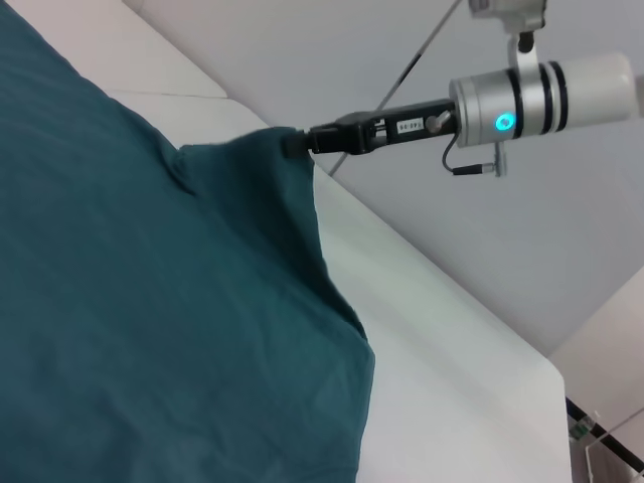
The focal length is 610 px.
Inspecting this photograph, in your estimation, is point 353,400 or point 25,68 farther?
point 25,68

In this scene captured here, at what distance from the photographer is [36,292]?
335 mm

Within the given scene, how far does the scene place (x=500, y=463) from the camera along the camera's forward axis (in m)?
0.492

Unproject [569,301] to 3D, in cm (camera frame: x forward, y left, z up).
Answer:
(75.2, -30.9, -6.9)

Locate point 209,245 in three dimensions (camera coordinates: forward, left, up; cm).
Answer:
(48.4, 8.3, 0.0)

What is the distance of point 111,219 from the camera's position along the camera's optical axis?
0.431 m

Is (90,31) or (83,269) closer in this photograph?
(83,269)

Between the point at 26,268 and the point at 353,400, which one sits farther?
the point at 353,400

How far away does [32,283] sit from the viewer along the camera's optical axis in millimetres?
339

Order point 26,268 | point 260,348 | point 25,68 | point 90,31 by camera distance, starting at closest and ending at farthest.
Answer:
point 26,268 → point 260,348 → point 25,68 → point 90,31

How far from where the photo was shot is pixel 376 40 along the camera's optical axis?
0.768 m

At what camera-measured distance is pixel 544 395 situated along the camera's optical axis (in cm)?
66.6

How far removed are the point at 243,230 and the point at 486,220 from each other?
0.364 meters

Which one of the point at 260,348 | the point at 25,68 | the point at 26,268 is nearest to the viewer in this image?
the point at 26,268

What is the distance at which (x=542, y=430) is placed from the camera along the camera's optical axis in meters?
0.592

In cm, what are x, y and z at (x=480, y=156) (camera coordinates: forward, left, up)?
(75.1, -20.2, 10.8)

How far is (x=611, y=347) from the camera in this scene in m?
2.258

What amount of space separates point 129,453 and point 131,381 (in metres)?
0.045

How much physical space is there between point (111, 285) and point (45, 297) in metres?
0.046

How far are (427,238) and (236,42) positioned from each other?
36.9 centimetres

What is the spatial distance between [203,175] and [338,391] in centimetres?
22.4

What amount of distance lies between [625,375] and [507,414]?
1.982m

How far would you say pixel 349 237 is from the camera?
688 mm
